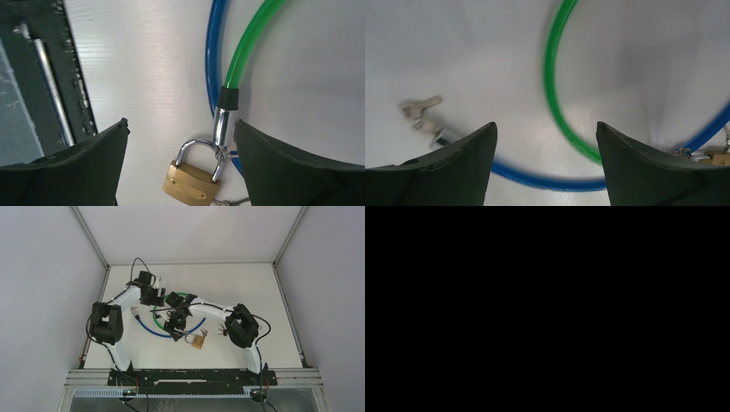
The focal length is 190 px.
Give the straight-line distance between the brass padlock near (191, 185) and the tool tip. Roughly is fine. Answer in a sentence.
It's 125 mm.

